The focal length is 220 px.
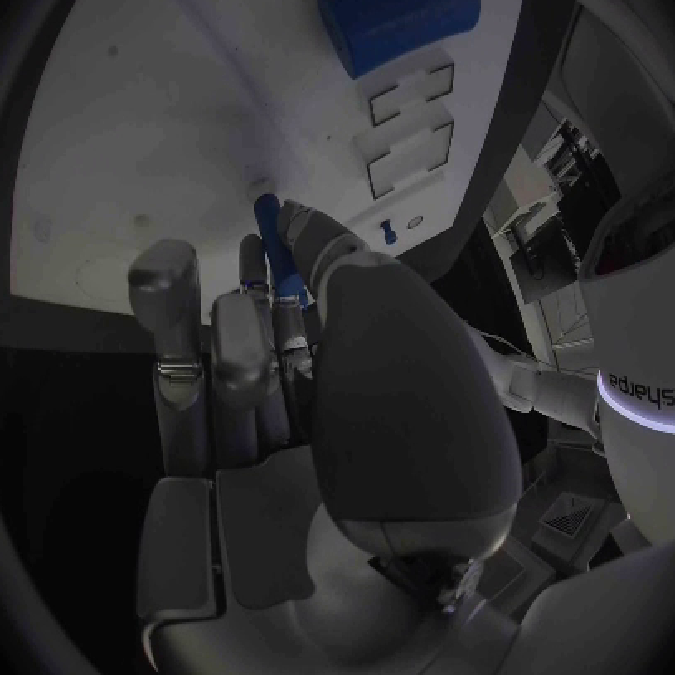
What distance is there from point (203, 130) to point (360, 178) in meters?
0.123

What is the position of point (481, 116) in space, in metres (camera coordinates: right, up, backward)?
(0.126, 0.147, -0.129)

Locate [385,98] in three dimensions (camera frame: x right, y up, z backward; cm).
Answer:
(2.7, 10.2, -9.1)

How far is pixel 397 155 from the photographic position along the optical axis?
0.124 metres

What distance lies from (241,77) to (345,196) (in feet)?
0.389

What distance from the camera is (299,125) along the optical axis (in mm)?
101

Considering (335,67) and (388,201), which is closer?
(335,67)

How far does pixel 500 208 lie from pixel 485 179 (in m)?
1.399

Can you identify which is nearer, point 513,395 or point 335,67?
point 335,67

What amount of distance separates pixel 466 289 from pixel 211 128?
150.1 cm

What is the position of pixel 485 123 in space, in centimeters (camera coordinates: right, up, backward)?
(13.5, 14.9, -13.6)

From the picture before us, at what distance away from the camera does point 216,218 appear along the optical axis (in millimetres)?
119

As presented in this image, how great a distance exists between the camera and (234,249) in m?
0.159

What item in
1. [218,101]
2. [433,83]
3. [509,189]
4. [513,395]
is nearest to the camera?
[218,101]

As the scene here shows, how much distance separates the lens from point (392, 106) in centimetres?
9.6

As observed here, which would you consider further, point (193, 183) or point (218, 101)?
point (193, 183)

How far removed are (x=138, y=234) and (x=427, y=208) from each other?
0.903 feet

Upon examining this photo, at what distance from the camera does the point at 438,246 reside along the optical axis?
0.396 meters

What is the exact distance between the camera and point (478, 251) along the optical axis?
50.28 inches

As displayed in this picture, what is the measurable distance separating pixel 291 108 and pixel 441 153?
0.369 ft

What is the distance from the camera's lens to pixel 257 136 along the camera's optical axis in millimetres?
86

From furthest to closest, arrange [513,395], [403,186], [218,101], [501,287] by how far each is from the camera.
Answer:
[501,287]
[513,395]
[403,186]
[218,101]

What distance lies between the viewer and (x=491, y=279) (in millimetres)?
1261
